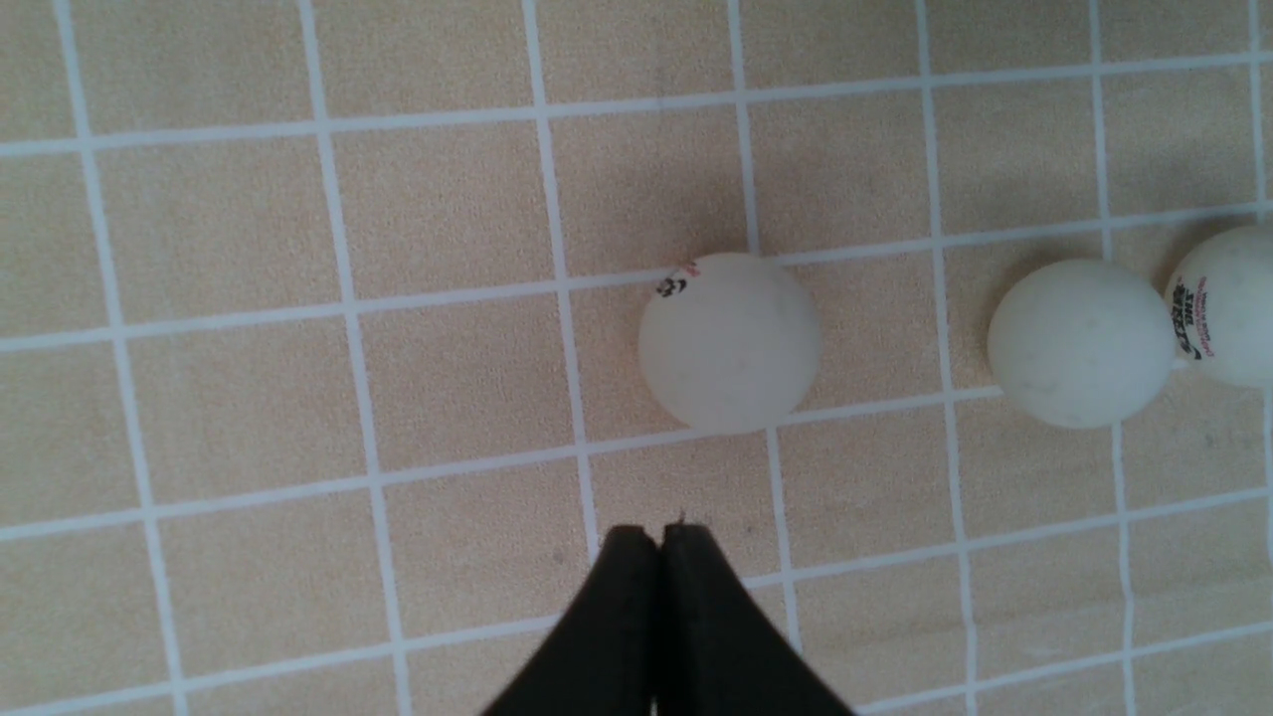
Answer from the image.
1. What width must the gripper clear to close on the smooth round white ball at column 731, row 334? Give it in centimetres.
3.8 centimetres
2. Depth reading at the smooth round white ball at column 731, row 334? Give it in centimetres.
17.8 centimetres
